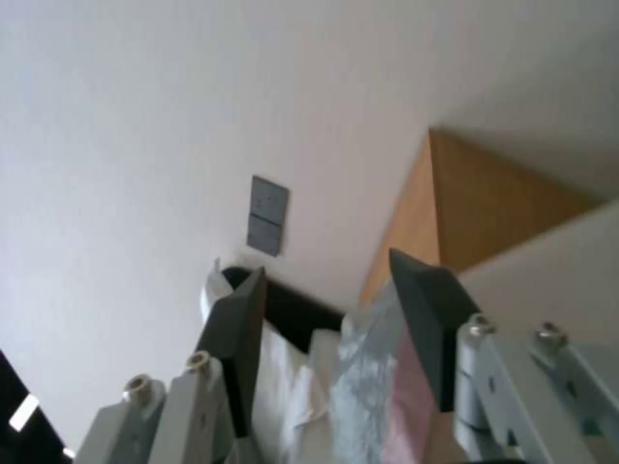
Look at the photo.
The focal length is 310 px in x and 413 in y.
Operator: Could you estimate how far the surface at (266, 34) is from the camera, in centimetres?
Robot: 57.1 centimetres
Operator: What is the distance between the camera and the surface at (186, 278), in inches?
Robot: 39.7 inches
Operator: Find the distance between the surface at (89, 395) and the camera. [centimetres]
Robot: 181.1 centimetres
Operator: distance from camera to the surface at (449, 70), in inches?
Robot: 20.8 inches
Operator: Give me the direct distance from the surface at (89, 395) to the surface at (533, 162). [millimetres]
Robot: 2253 millimetres
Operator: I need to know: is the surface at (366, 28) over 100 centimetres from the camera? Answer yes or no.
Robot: no
